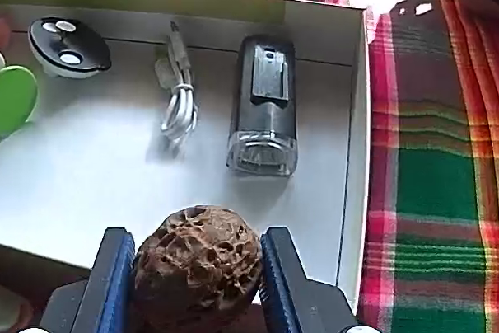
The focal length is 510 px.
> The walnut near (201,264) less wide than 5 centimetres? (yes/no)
Yes.
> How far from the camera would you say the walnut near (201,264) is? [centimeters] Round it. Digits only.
10
